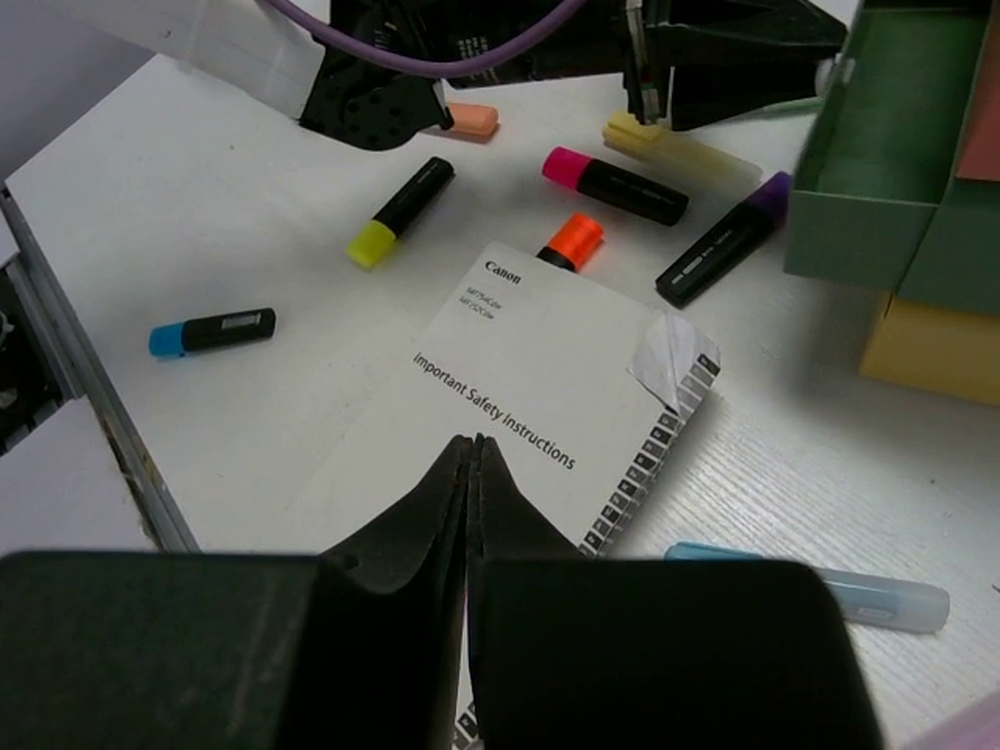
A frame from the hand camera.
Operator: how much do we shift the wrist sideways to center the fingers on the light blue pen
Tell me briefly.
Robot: 6.8 in right, roughly.
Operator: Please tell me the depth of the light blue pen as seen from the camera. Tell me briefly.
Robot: The camera is 10.4 in from the light blue pen.
